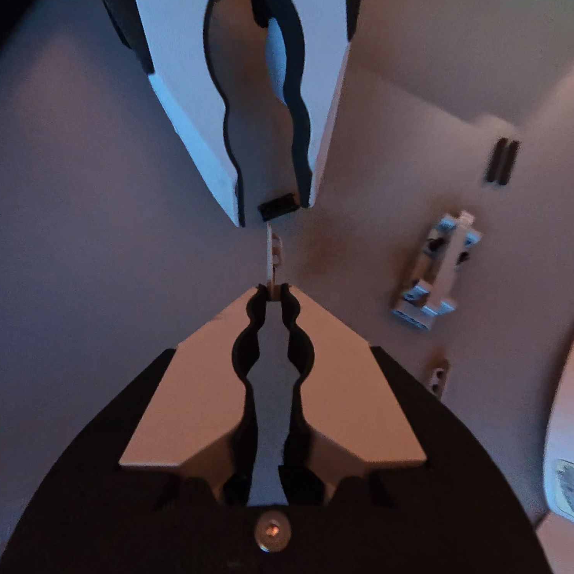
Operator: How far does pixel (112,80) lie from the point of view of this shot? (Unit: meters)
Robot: 0.184 m
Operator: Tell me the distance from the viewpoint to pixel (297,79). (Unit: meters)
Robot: 0.129 m
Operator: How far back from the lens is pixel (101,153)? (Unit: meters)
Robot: 0.174 m
